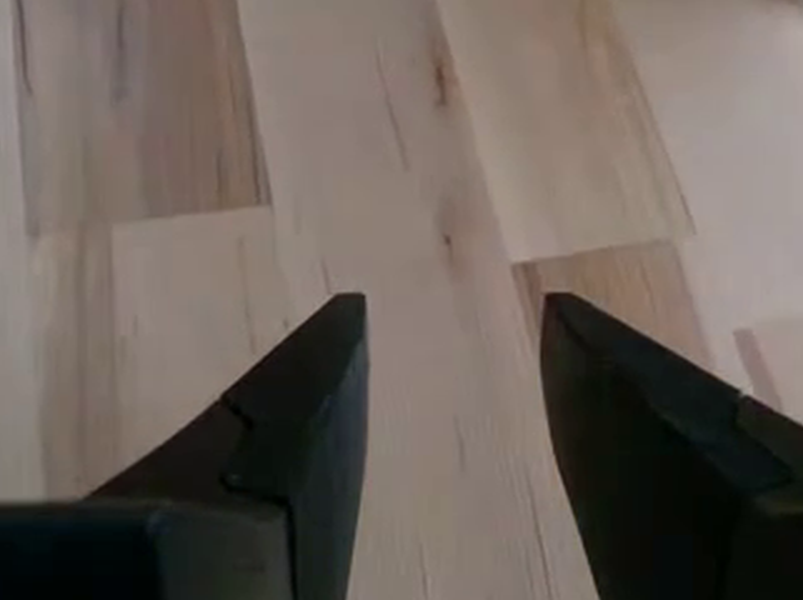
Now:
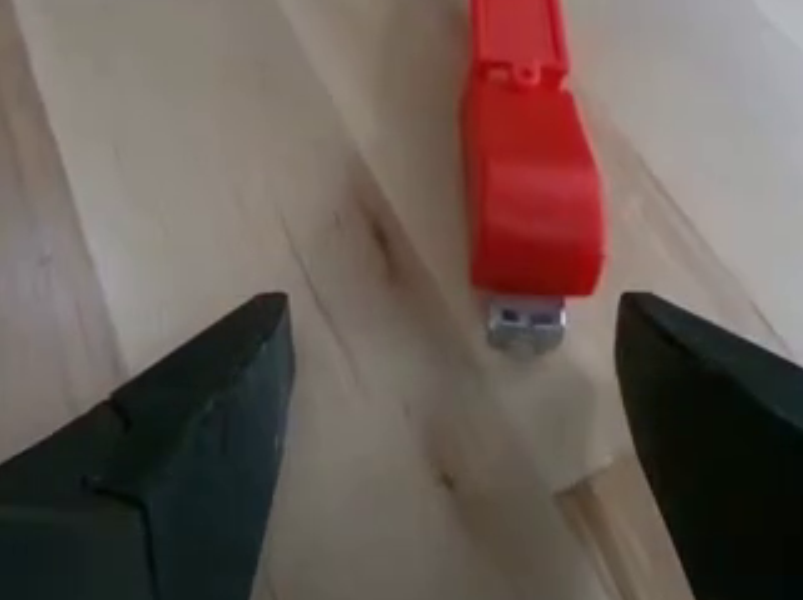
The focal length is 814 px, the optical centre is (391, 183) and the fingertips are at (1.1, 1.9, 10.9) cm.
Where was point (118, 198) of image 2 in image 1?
[267, 7]
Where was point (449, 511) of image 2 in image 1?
[445, 257]
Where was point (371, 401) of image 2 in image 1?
[410, 176]
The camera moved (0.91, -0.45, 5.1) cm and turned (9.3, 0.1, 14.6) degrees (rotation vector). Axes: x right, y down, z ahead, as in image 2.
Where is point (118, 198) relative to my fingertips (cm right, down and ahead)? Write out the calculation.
Match in image 1: (267, 7)
Lens distortion: small
Without the rotation = (267, 7) rotated by (-9.3, -0.1, -14.6) degrees = (245, 176)
Disparity in x = 245 - 118 = 127 px
Pixels from centre = 245 - 391 = -146 px
Depth = (focal length * move right - pixels from centre * move ahead) / disparity = (814 * 0.91 - (-146) * 5.1) / 127 = (740.74 - (-744.6)) / 127 = 1485.34 / 127 = 11.7 cm
Right of the camera = (x - centre x) * depth / focal length = (118 - 391) * 11.7 / 814 = -3.9 cm
Down from the camera = (y - centre y) * depth / focal length = (198 - 183) * 11.7 / 814 = 0.2 cm
From the fingertips = (right, down, depth) - fingertips = (-3.9, 0.2, 11.7) - (1.1, 1.9, 10.9) = (-5.0, -1.7, 0.8) cm
Is that point where the fingertips would close? maybe
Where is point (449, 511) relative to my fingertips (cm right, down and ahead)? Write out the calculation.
Match in image 1: (445, 257)
Lens distortion: small
Without the rotation = (445, 257) rotated by (-9.3, -0.1, -14.6) degrees = (479, 375)
Disparity in y = 375 - 511 = -136 px
Pixels from centre = 375 - 183 = 192 px
Depth = (focal length * move down - pixels from centre * move ahead) / disparity = (814 * (-0.45) - 192 * 5.1) / (-136) = (-366.3 - 979.2) / (-136) = -1345.5 / (-136) = 9.9 cm
Right of the camera = (x - centre x) * depth / focal length = (449 - 391) * 9.9 / 814 = 0.7 cm
Down from the camera = (y - centre y) * depth / focal length = (511 - 183) * 9.9 / 814 = 4.0 cm
From the fingertips = (right, down, depth) - fingertips = (0.7, 4.0, 9.9) - (1.1, 1.9, 10.9) = (-0.4, 2.1, -1.0) cm
Is that point where the fingertips would close? maybe
